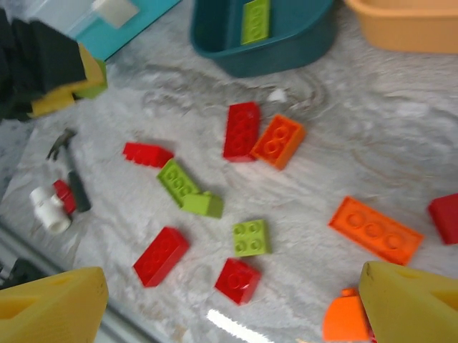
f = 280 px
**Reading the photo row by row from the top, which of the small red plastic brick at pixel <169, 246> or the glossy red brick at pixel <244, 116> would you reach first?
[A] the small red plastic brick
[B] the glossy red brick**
[B] the glossy red brick

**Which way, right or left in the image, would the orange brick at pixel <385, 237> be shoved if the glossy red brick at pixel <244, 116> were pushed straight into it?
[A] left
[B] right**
[B] right

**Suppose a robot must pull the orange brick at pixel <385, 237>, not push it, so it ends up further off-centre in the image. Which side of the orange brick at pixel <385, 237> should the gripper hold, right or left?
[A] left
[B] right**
[B] right

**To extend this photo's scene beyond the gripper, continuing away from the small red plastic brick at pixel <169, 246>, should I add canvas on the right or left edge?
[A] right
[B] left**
[A] right

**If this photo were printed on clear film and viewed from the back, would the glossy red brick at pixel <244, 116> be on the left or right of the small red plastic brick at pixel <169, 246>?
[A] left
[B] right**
[A] left

